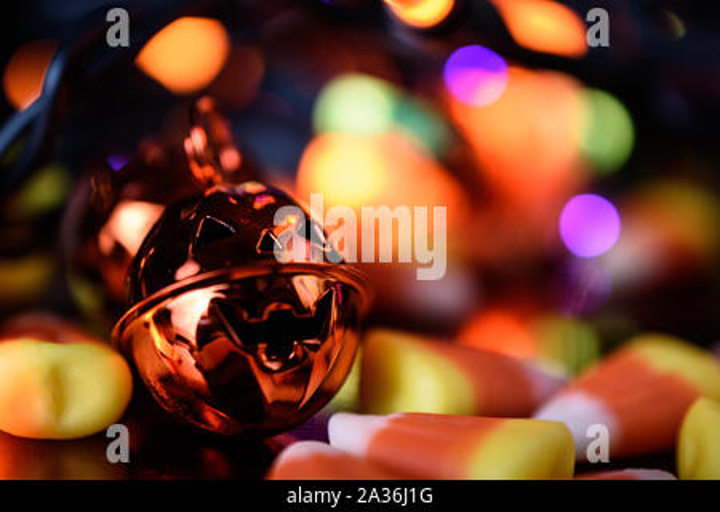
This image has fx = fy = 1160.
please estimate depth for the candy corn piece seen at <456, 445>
0.099 meters
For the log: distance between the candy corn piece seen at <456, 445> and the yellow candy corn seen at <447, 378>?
0.013 meters
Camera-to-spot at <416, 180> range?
0.126 meters
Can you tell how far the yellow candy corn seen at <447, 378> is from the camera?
0.111 meters
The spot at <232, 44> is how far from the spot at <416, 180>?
0.024 meters
